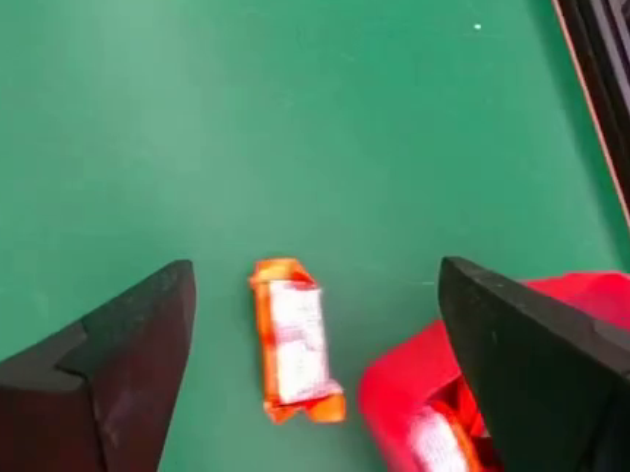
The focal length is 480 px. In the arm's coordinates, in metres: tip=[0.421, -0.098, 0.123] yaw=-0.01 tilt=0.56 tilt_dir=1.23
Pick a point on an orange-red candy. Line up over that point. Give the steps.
Orange-red candy: at (294, 339)
Going straight down, the gripper lands at: (239, 290)
Gap right in the image: about 0.022 m
Gap up in the image: about -0.022 m
Image right, in the arm's axes = (cos(yaw), sin(yaw)) = (cos(-0.01), sin(-0.01)) = (1.000, -0.010)
Image up, in the arm's axes = (-sin(yaw), cos(yaw)) = (0.010, 1.000)
Move = gap right * image right + gap up * image up = 0.022 * (1.000, -0.010) + (-0.022) * (0.010, 1.000) = (0.022, -0.022) m
Goal = tip + move = (0.421, -0.098) + (0.022, -0.022) = (0.443, -0.120) m
Length of the move = sqrt(0.022^2 + (-0.022)^2) = 0.031 m
Already lined up (within 0.02 m)? 0.031 >= 0.02, so no
